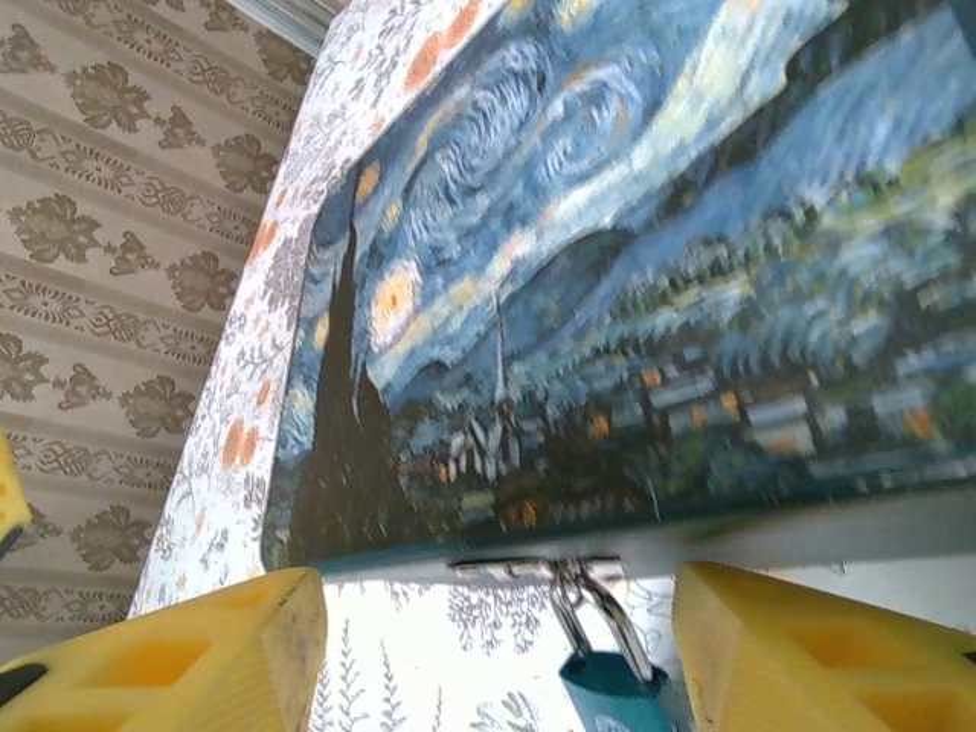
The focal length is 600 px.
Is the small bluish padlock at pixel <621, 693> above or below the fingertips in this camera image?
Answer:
below
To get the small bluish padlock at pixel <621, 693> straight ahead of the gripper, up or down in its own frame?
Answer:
down
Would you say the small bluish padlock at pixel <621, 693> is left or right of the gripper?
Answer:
right
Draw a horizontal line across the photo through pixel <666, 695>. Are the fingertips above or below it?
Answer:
above
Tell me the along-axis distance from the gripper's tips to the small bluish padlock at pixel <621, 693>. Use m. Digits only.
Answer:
0.01
